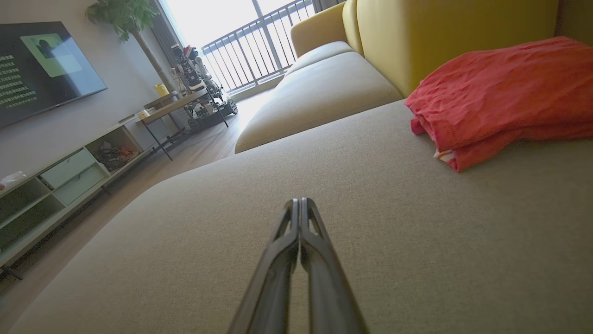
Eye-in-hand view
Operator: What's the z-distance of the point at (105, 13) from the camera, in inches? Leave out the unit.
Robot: 100.7
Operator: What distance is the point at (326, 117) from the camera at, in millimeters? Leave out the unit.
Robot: 678
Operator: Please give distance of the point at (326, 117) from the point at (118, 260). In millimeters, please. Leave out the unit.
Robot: 586
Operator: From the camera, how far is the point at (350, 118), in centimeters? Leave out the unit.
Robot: 46.1
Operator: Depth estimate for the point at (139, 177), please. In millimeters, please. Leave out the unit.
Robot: 2308
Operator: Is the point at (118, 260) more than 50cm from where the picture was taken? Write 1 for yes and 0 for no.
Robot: 0
